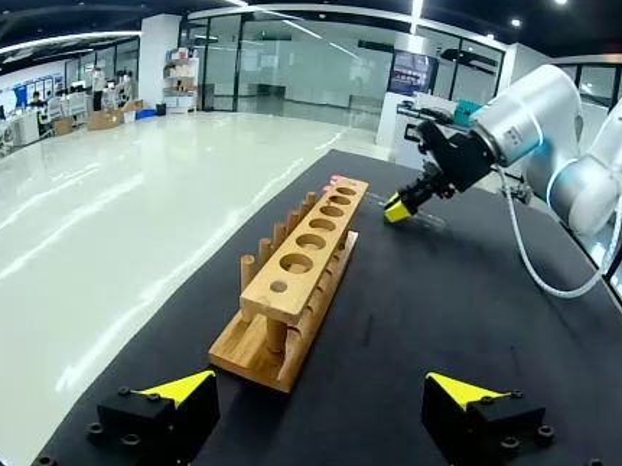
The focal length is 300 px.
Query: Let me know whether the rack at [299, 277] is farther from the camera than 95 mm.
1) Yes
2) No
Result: 1
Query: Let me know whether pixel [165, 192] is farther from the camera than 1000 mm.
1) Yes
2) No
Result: 1
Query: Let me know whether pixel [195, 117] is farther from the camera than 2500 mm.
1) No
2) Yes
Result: 2
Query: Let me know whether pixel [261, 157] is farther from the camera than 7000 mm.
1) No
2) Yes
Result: 1
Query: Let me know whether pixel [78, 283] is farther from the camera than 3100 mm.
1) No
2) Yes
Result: 1
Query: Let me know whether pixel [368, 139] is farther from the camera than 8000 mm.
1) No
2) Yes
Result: 1
